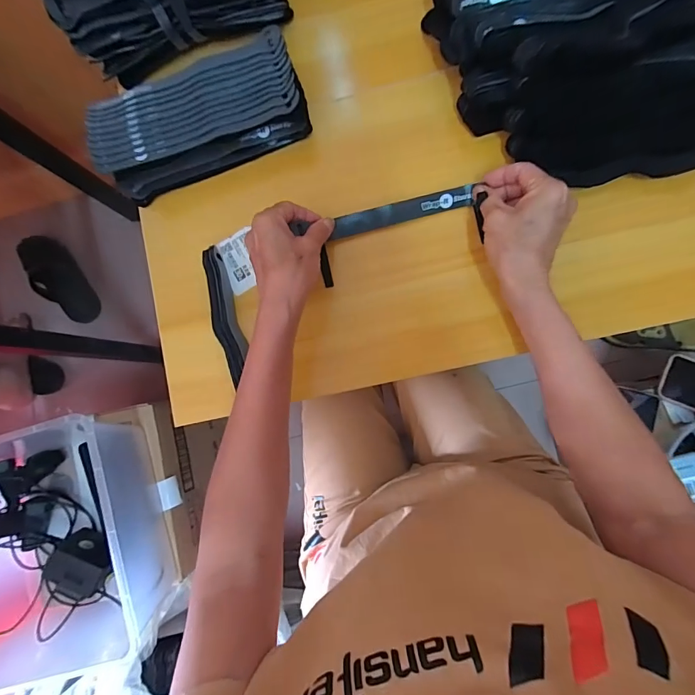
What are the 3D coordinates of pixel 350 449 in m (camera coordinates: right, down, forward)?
(0.003, 0.125, 0.494)

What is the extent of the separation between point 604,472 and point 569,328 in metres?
0.12

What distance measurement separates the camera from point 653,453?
0.30 metres

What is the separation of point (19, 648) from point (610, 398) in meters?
0.84

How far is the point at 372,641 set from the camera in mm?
217

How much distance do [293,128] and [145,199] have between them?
0.564 feet

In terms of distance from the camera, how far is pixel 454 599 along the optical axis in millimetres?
230

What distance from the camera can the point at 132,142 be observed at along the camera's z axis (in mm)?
382

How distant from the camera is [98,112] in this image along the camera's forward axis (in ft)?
1.28

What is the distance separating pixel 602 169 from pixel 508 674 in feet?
1.32

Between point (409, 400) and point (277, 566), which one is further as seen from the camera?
point (409, 400)

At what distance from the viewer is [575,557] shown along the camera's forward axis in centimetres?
24.5

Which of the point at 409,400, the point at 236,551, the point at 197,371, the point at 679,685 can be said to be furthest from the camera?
the point at 409,400

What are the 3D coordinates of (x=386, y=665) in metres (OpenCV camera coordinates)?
(0.020, 0.160, 0.202)

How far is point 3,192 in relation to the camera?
1.00 m

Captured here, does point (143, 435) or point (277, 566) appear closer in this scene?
point (277, 566)

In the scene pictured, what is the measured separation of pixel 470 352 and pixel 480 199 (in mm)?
163

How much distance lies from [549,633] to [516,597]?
27 mm

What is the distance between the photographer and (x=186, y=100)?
38.6cm

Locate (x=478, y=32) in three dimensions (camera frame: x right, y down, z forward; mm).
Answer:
(112, -269, 344)

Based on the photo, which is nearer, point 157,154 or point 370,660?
point 370,660

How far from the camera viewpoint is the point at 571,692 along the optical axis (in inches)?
6.61

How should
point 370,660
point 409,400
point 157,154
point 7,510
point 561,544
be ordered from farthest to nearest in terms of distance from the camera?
point 7,510 > point 409,400 > point 157,154 > point 561,544 > point 370,660
